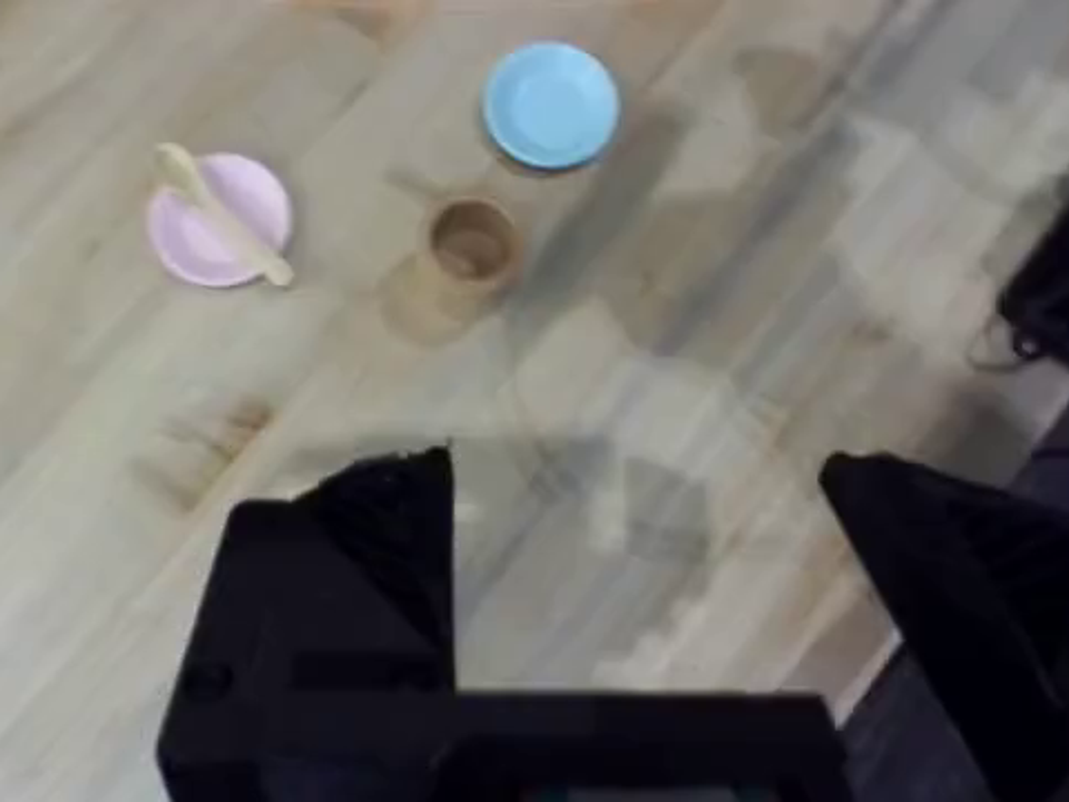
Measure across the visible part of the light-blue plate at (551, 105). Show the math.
Actual size ≈ 8.5 cm
Opposite edges: (479, 106), (622, 106)
Size in pixels = 622 - 479 = 143 px
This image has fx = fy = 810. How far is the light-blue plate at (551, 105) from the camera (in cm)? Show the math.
Depth = focal length × actual size / size in pixels = 810 × 8.5 / 143 = 48.1 cm
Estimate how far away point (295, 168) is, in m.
0.480
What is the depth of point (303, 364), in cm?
46.3
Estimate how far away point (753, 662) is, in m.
0.452
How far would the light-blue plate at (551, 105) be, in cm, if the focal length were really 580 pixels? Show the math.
Depth = focal length × actual size / size in pixels = 580 × 8.5 / 143 = 34.5 cm
